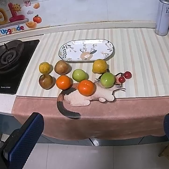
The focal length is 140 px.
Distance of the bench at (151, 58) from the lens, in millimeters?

674 mm

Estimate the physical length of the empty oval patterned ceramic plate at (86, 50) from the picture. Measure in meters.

0.289 m

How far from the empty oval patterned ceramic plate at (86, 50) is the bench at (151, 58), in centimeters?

32.8 cm

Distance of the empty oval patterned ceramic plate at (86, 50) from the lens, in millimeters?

730 mm

